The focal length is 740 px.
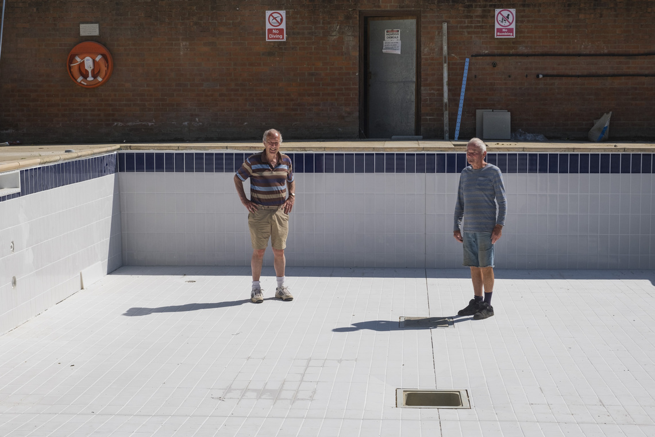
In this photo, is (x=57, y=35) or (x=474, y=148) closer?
(x=474, y=148)

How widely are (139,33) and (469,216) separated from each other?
7.00m

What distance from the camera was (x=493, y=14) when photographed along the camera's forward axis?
10734 mm

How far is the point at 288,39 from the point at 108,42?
8.94 feet

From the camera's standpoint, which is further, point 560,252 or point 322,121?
point 322,121

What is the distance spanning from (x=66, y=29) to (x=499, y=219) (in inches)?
316

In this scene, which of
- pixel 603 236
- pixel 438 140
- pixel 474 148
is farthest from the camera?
pixel 438 140

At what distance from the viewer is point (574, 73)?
1085cm

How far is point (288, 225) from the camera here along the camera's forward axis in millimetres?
7867

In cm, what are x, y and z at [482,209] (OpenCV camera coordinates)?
(124, -7, 591)

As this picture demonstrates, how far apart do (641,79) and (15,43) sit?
9.39 meters

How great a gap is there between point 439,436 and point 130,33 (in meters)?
8.89

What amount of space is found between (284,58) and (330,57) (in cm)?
68

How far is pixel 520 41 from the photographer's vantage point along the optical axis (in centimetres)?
1079

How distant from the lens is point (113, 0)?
1098 centimetres

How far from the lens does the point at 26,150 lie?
860cm

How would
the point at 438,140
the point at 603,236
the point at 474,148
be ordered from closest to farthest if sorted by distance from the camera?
1. the point at 474,148
2. the point at 603,236
3. the point at 438,140

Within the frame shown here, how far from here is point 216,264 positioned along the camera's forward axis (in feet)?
26.9

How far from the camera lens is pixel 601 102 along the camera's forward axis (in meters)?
10.9

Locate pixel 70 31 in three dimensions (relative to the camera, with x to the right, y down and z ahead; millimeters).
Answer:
(-3890, -2830, 11133)

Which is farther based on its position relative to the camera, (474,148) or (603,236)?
(603,236)

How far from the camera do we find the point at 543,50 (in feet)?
35.4

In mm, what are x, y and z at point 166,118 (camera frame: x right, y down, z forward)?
(-2462, -1528, 11281)
